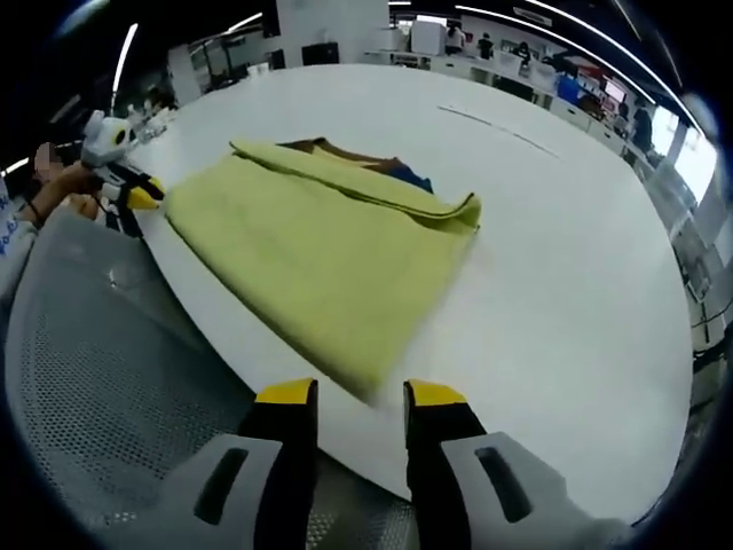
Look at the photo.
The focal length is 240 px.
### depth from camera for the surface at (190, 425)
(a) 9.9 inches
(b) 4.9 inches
b

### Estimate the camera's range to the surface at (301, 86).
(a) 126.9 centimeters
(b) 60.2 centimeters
b

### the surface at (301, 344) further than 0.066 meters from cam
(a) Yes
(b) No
a

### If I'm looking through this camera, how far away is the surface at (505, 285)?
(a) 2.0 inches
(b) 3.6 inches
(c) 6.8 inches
c

